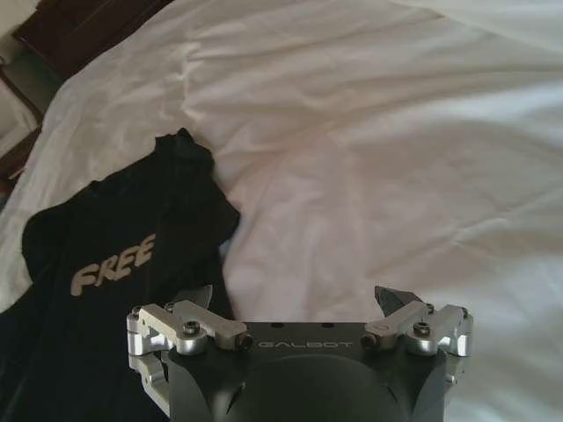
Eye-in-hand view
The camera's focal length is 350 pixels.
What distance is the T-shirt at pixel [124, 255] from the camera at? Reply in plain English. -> It's roughly 19.1 inches from the lens.
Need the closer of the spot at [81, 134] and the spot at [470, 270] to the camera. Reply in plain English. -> The spot at [470, 270] is in front.
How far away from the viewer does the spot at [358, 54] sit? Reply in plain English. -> The spot at [358, 54] sits about 17.3 inches away.
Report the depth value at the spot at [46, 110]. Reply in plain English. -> Around 105.1 inches.
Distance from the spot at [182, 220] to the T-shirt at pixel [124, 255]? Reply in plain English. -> It comes to 5.0 inches.
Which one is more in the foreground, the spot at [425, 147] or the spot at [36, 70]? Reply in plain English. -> The spot at [425, 147] is nearer.
